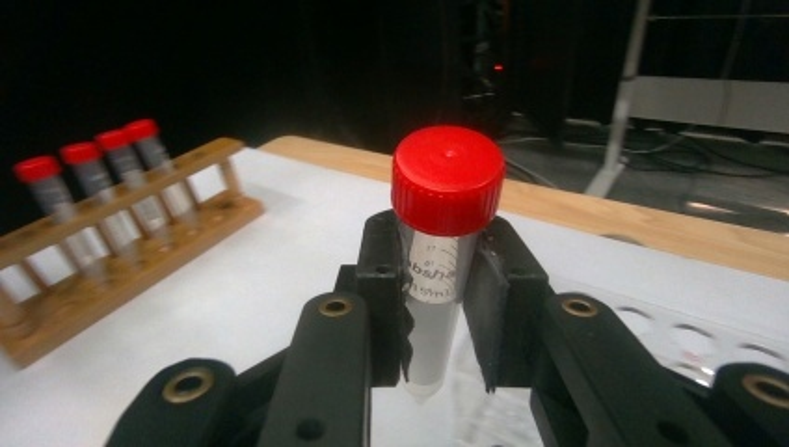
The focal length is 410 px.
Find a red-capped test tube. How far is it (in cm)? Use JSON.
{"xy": [36, 172], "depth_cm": 28.8}
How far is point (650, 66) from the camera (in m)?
1.610
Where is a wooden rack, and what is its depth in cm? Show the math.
Position in the image: (73, 302)
Edge pixels: (96, 204), (148, 285)
Size in pixels = √((148 - 96)² + (285 - 204)²) = 96 px
Physical size ≈ 8.5 cm
Distance = focal length · physical size / size in pixels = 410 · 8.5 / 96 = 36.3 cm
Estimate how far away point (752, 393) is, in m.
0.054
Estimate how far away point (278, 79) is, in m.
1.525
